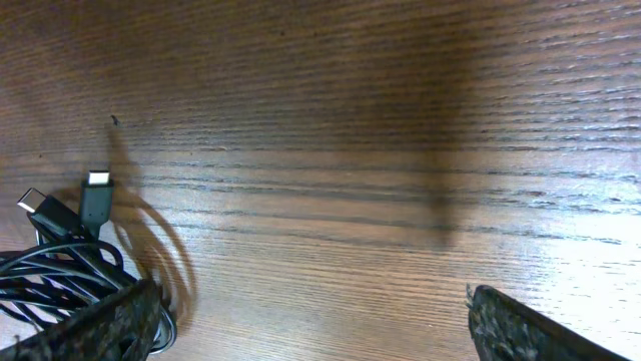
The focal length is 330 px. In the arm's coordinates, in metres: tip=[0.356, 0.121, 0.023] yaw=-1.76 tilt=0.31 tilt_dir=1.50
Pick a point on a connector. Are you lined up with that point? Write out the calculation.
Connector: pixel (98, 185)
Where the gripper would land: (343, 237)
Gap right in the picture ≈ -0.115 m
Gap up in the picture ≈ 0.004 m
Picture right, in the arm's axes = (cos(yaw), sin(yaw)) = (cos(-1.76), sin(-1.76)) = (-0.188, -0.982)
Picture up, in the arm's axes = (-sin(yaw), cos(yaw)) = (0.982, -0.188)
Move = gap right · picture right + gap up · picture up = -0.115 · (-0.188, -0.982) + 0.004 · (0.982, -0.188) = (0.026, 0.112) m
Target = tip + move = (0.356, 0.121) + (0.026, 0.112) = (0.382, 0.233) m
Length of the move = √(0.026² + 0.112²) = 0.115 m
Lined up (within 0.02 m)? 0.115 ≥ 0.02, so no
